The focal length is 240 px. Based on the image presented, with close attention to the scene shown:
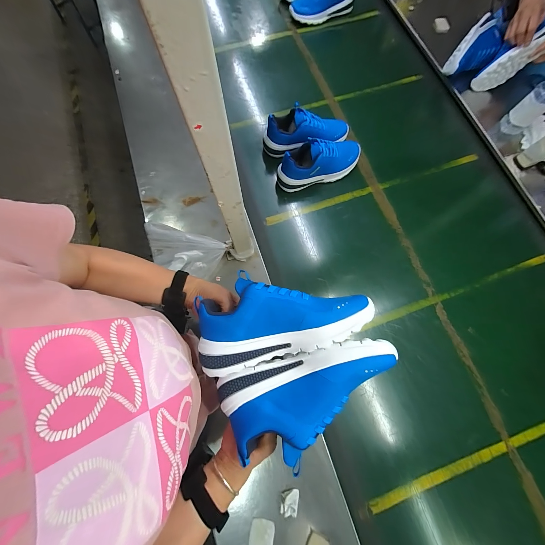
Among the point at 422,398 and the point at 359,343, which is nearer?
the point at 359,343

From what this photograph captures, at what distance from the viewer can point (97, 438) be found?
0.193 m

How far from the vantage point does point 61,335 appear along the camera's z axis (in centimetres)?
20.1

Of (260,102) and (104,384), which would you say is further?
(260,102)

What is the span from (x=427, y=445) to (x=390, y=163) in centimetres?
84.7

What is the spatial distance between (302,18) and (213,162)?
1056 millimetres

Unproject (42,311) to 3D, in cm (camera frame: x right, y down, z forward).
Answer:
(-18.9, 3.2, 19.6)

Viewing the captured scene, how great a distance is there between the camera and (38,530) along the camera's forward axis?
0.487 feet

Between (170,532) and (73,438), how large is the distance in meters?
0.238

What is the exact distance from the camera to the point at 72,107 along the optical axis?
5.558 feet

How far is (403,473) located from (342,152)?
2.648ft

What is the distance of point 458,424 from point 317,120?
85.7 cm

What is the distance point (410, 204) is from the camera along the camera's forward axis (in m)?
1.041

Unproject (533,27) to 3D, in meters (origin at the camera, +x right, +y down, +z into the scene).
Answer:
(0.729, -0.683, 0.678)

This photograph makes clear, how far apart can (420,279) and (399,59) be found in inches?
37.64

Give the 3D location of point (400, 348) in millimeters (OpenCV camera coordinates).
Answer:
(321, 190, 605)

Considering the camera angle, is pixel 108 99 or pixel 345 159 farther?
pixel 108 99

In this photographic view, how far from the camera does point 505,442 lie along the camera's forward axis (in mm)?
558

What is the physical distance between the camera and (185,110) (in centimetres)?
21.9

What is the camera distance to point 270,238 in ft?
2.245

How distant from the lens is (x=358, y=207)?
2.319 ft

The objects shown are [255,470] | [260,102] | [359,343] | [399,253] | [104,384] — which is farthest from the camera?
[260,102]

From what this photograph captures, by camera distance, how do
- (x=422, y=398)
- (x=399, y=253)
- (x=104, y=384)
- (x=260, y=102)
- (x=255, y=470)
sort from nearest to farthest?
(x=104, y=384) → (x=255, y=470) → (x=422, y=398) → (x=399, y=253) → (x=260, y=102)
